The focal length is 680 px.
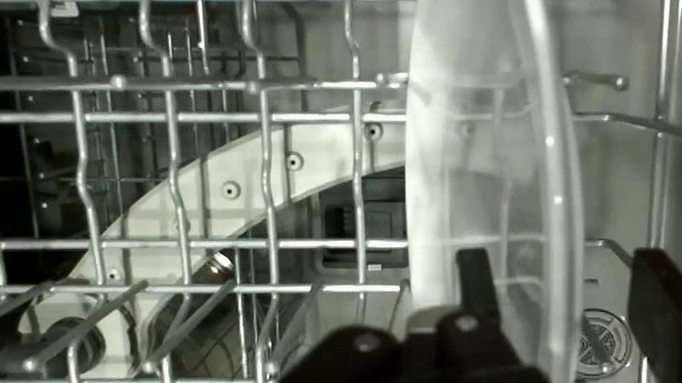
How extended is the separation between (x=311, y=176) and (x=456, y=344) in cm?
22.5

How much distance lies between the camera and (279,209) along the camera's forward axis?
0.36 meters

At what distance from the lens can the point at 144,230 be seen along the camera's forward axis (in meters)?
0.35

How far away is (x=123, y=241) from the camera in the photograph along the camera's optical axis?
0.34 m

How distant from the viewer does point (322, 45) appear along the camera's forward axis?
0.67 m

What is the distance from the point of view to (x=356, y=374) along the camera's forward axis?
0.356 feet

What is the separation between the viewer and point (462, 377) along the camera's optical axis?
102 millimetres

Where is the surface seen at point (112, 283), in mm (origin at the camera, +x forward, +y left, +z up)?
(358, 112, -47)

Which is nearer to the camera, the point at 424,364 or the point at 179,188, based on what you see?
the point at 424,364

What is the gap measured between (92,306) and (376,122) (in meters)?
0.17

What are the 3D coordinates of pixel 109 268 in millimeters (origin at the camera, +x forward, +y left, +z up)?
(360, 114, -39)

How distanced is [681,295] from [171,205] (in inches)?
10.56

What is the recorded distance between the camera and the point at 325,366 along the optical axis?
11.1 centimetres

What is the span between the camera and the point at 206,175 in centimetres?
34.6

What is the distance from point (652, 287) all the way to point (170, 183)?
239 millimetres

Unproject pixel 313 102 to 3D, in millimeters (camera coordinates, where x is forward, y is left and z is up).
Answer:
(333, 12, 42)

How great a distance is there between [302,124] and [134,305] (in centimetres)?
12.8

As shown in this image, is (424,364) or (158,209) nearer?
(424,364)

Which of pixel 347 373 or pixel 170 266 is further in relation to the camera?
pixel 170 266

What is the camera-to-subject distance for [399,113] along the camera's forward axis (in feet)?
1.02

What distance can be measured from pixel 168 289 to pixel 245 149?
0.247 feet
